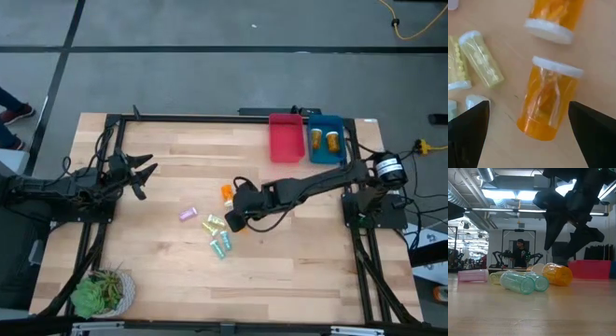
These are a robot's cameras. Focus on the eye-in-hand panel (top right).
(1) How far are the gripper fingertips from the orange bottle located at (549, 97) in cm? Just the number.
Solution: 2.6
